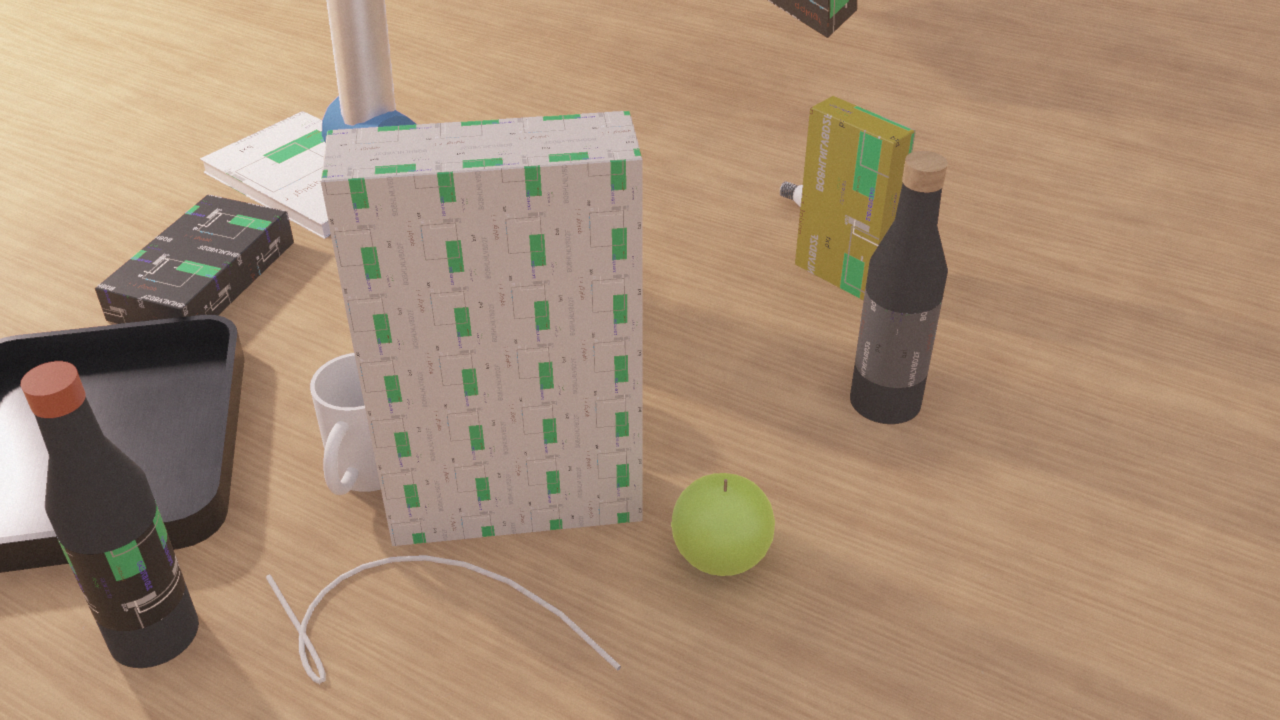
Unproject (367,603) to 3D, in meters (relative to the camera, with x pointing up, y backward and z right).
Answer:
(-0.172, -0.853, -0.193)

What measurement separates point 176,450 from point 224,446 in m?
0.060

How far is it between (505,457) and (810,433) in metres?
0.272

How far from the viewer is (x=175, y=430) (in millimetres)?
987

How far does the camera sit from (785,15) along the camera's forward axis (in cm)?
162.0

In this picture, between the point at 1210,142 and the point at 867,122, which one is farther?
the point at 1210,142

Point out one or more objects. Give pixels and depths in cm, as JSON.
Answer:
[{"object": "bottle", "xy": [902, 300], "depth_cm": 91.5}]

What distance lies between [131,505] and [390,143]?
27.1 centimetres

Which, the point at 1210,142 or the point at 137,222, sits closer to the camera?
the point at 137,222

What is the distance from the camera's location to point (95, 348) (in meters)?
1.057

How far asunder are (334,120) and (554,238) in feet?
1.451

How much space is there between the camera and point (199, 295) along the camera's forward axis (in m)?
1.076

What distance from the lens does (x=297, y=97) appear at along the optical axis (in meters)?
1.441

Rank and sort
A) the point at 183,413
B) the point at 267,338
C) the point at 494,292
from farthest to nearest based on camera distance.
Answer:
the point at 267,338
the point at 183,413
the point at 494,292

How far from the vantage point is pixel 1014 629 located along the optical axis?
834 millimetres

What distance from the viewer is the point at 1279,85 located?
57.52 inches

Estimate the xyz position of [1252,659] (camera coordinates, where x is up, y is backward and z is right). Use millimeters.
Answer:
(-203, -815, 414)

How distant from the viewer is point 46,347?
3.436 ft
